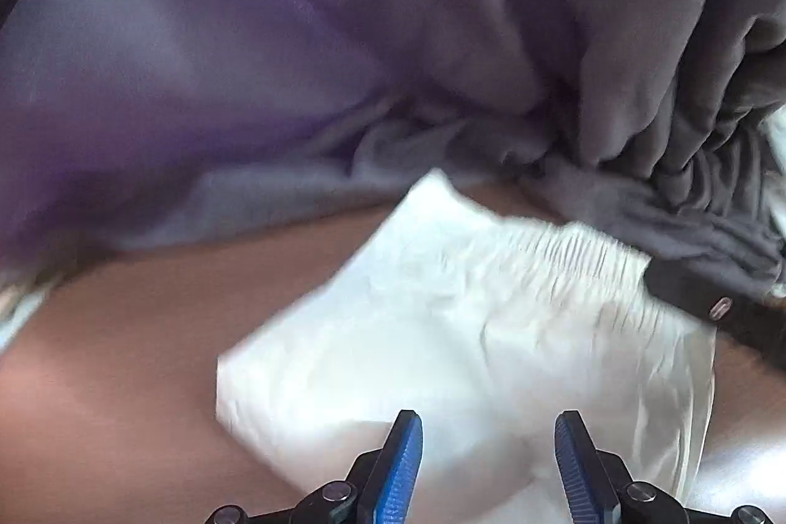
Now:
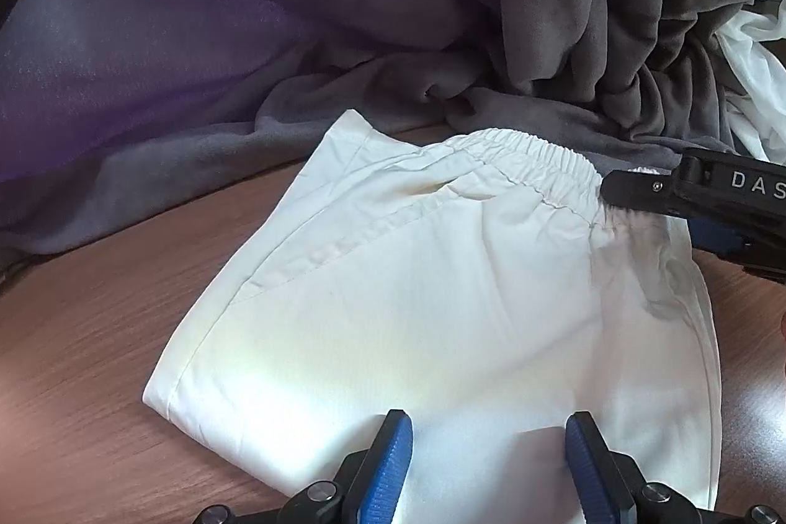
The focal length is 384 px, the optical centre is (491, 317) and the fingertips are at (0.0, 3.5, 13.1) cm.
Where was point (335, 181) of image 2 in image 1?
[410, 244]
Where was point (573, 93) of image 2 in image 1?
[633, 169]
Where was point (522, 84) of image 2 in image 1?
[590, 160]
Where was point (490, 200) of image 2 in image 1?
[545, 281]
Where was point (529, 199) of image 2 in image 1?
[579, 285]
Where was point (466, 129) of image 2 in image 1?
[535, 195]
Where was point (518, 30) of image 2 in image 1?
[595, 119]
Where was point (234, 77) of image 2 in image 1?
[330, 115]
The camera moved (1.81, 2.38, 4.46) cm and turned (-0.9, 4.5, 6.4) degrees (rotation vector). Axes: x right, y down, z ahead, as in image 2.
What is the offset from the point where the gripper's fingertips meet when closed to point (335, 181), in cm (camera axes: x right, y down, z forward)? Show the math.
In image 1: (410, 244)
Lens distortion: too large to triangulate
Estimated depth ≈ 16.8 cm
Right of the camera ≈ -7.6 cm
Down from the camera ≈ -6.7 cm
From the fingertips = (right, down, depth) - fingertips = (-7.6, -6.7, 16.8) - (0.0, 3.5, 13.1) = (-7.6, -10.2, 3.7) cm
Is that point where the fingertips would close? no
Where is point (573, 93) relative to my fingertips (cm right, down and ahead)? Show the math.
In image 1: (633, 169)
Lens distortion: too large to triangulate
Estimated depth ≈ 22.0 cm
Right of the camera ≈ 5.5 cm
Down from the camera ≈ -15.0 cm
From the fingertips = (right, down, depth) - fingertips = (5.5, -15.0, 22.0) - (0.0, 3.5, 13.1) = (5.5, -18.5, 8.9) cm
Is that point where the fingertips would close? no
